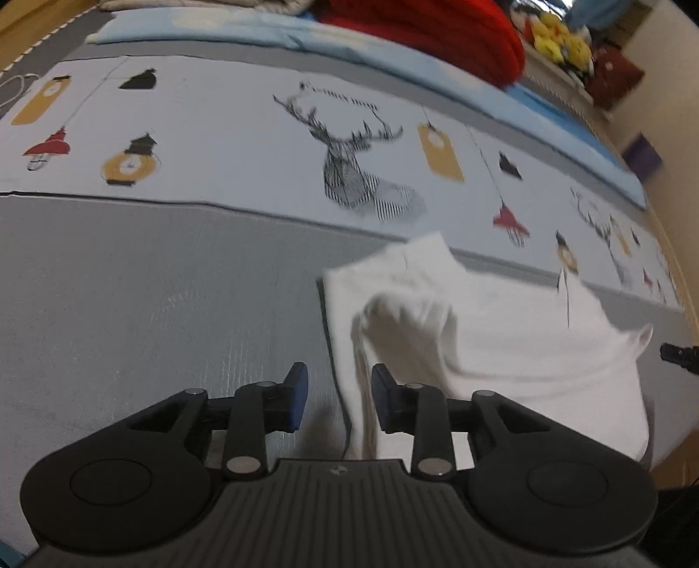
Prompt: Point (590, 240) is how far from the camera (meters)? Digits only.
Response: 0.506

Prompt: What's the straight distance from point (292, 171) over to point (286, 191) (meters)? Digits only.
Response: 0.031

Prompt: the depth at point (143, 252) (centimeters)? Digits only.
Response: 23.2

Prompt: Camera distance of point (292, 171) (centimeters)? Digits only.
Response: 32.1

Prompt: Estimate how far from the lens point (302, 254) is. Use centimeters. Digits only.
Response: 28.0

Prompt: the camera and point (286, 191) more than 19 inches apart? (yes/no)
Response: no

